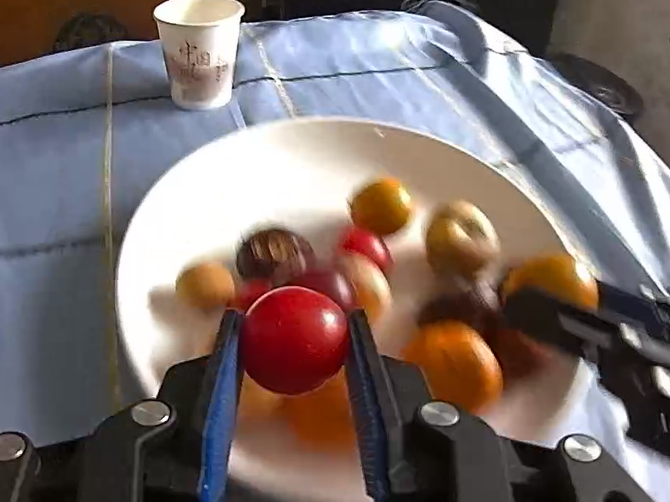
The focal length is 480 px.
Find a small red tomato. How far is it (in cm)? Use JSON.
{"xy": [292, 338], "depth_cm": 11.0}
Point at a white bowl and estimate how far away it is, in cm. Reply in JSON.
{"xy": [292, 175], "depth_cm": 32.2}
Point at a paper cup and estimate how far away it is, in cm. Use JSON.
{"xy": [198, 28], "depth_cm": 34.2}
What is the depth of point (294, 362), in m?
0.11
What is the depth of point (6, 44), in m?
1.00
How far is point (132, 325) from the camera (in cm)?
20.3
